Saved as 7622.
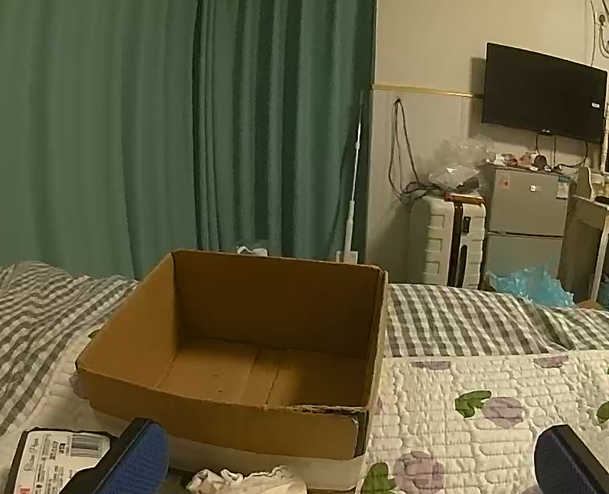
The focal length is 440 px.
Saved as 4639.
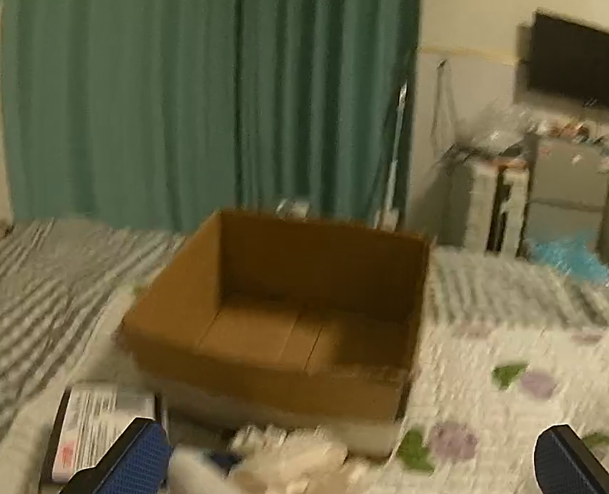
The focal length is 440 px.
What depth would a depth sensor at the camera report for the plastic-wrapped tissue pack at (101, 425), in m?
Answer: 0.25
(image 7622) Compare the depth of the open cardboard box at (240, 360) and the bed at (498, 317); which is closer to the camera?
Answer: open cardboard box
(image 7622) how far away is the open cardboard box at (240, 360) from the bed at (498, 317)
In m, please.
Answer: 0.33
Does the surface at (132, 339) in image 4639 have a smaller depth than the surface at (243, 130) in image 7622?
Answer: yes
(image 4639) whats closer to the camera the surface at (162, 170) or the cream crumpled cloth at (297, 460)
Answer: cream crumpled cloth at (297, 460)
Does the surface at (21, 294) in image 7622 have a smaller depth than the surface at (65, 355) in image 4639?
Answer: no
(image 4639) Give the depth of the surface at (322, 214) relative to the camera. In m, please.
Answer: 2.38
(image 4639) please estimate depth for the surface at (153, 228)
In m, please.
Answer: 1.52
